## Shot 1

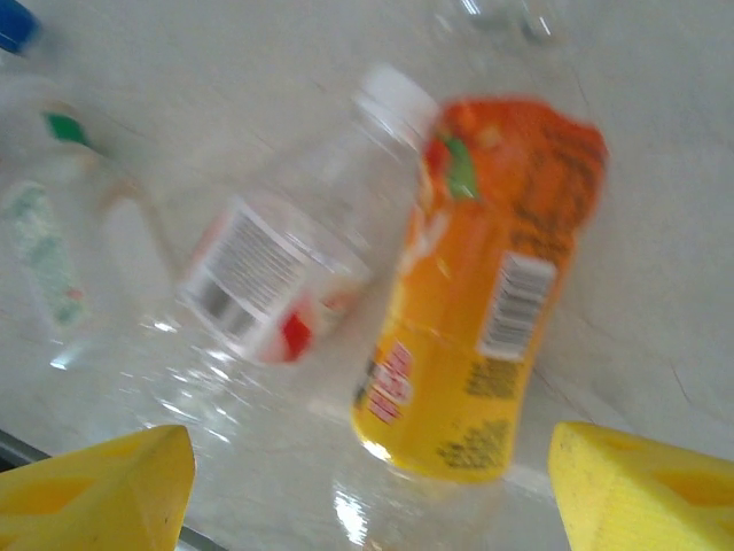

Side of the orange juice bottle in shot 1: right.
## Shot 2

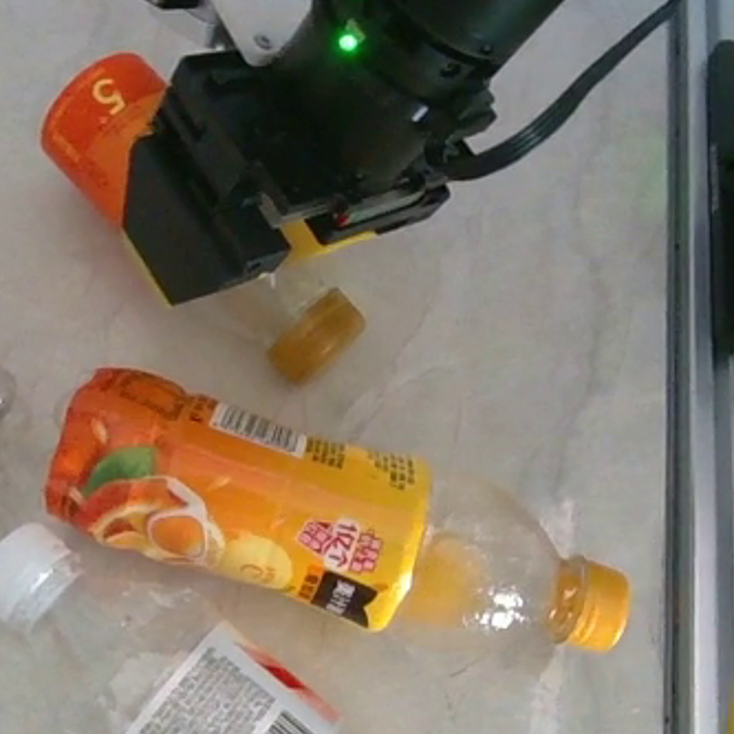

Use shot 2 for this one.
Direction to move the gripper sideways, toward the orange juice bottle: left.
